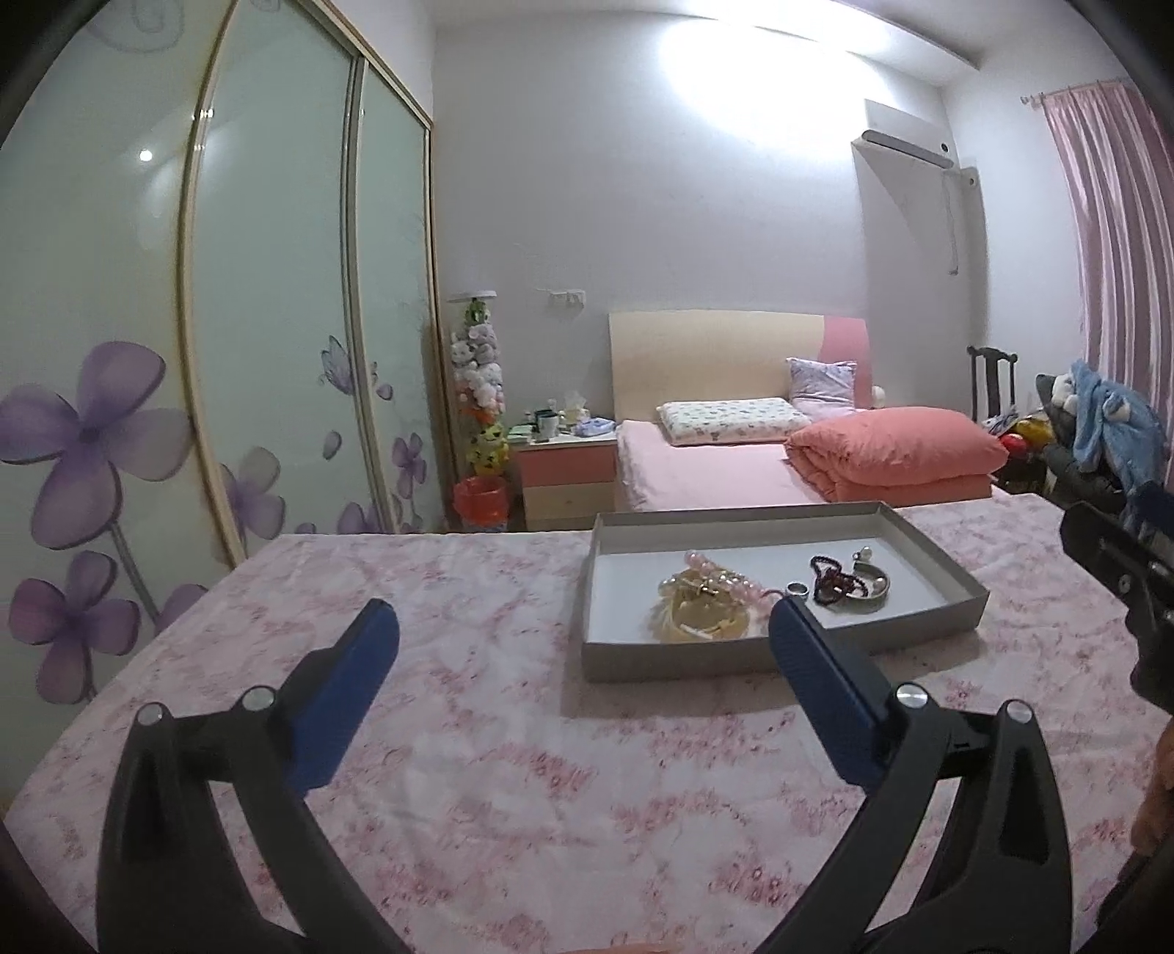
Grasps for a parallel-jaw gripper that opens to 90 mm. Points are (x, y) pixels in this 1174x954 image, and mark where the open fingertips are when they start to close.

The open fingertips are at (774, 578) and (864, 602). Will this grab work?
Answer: No

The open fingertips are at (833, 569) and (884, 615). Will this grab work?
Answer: Yes

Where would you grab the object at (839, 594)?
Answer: [[810, 573], [895, 597]]

